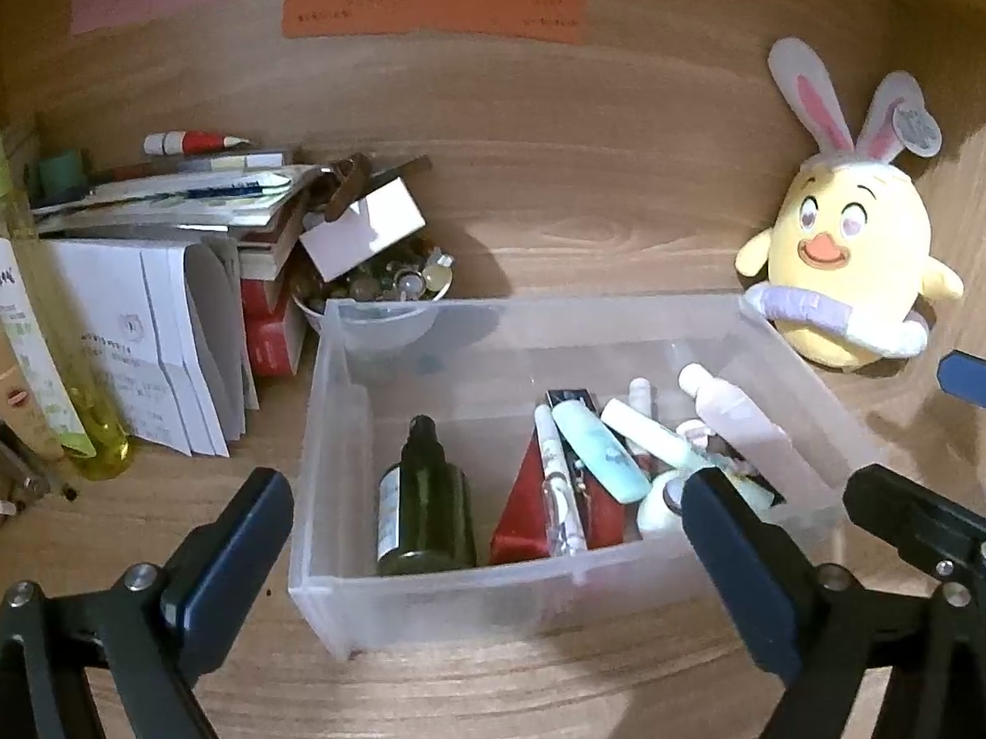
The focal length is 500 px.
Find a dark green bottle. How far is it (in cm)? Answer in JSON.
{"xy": [423, 521], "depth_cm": 18.6}
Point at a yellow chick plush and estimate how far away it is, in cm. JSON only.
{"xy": [844, 256], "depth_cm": 30.0}
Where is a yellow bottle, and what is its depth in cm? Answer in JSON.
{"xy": [82, 416], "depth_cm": 20.4}
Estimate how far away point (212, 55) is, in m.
0.265
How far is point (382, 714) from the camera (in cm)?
15.3
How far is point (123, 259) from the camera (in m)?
0.182
